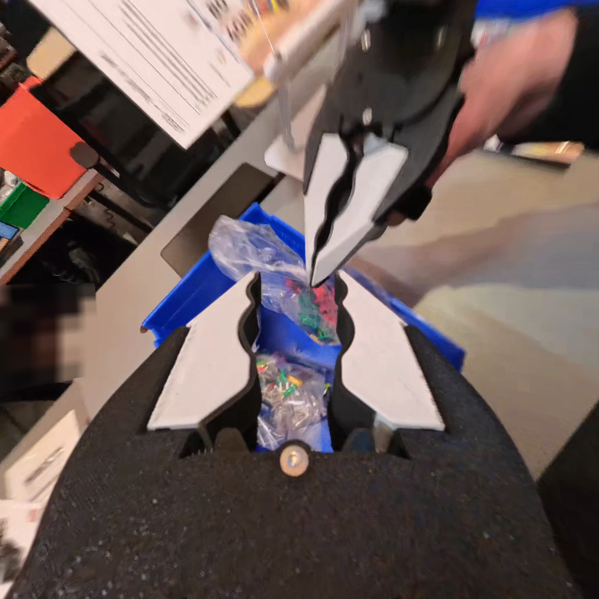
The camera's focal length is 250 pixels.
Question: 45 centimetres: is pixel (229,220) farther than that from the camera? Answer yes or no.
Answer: No

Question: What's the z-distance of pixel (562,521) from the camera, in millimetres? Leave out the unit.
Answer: 210

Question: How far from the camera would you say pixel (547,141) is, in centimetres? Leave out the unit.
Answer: 19

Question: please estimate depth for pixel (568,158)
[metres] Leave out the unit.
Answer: 0.31

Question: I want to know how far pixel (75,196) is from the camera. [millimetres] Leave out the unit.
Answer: 1241

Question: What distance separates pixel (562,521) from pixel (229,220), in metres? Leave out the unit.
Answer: 0.37

